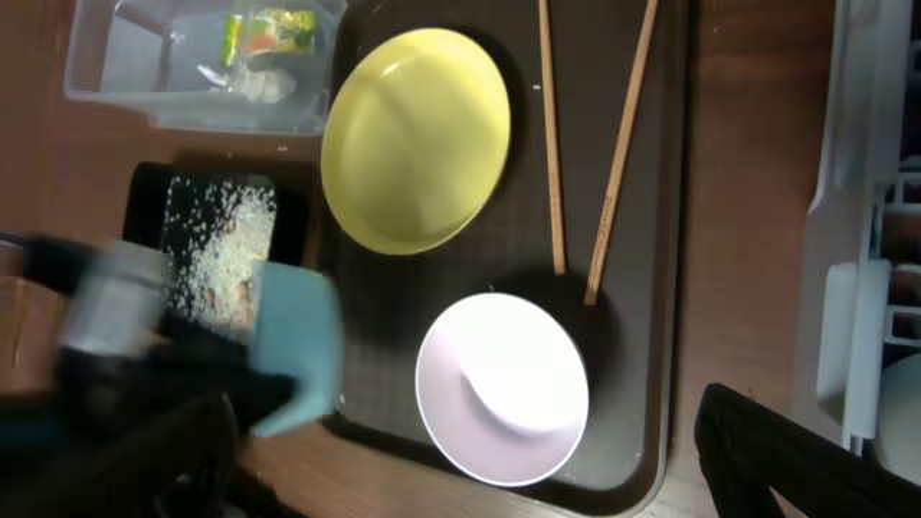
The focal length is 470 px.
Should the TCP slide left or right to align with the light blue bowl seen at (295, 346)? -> Confirmed: left.
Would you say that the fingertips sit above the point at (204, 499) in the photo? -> Yes.
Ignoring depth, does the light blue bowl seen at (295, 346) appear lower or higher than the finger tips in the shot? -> The light blue bowl seen at (295, 346) is higher in the shot.
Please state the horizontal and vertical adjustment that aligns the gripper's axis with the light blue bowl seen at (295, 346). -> It's 9.6 cm to the left and 9.2 cm down in the gripper's frame.
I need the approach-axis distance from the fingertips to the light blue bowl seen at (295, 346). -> That'd be 15.8 cm.
